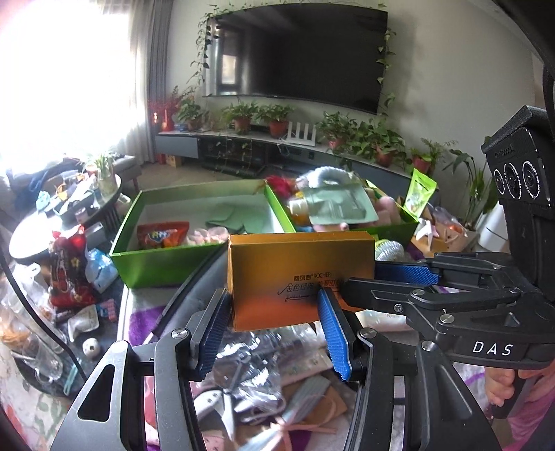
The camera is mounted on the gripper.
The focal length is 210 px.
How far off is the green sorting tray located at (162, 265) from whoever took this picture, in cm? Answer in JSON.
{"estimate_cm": 25.9}
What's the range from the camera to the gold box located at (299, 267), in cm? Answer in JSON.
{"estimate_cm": 11.7}
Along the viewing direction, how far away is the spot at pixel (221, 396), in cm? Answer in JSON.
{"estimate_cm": 16.5}
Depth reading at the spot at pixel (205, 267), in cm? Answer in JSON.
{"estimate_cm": 22.5}
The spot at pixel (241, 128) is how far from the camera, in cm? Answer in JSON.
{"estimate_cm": 163.1}
